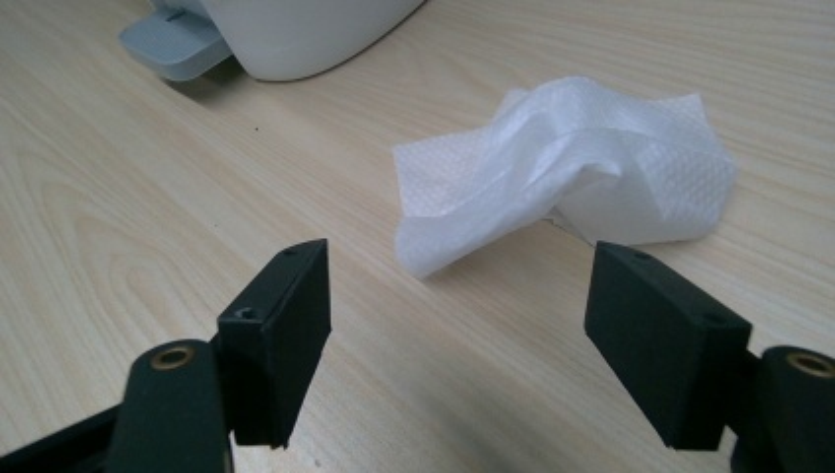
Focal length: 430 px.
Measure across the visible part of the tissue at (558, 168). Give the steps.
Physical size ~ 13.0 cm
Edge pixels: (400, 192), (721, 145)
Size in pixels = sqrt((721 - 400)**2 + (192 - 145)**2) = 324 px
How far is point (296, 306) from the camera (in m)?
0.077
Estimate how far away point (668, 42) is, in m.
0.213
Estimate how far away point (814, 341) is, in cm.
13.0
